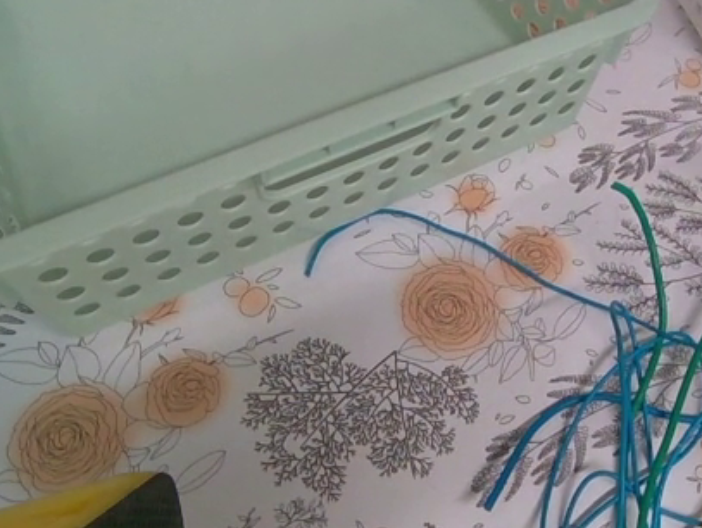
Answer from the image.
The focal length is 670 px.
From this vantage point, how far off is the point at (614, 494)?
It's roughly 9.2 inches from the lens.
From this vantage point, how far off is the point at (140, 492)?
It's roughly 3.5 inches from the lens.
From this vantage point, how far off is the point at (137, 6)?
It's roughly 13.6 inches from the lens.
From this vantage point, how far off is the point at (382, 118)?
It's roughly 8.3 inches from the lens.
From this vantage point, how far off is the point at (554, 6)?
It's roughly 11.2 inches from the lens.
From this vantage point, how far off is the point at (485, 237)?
It's roughly 11.2 inches from the lens.
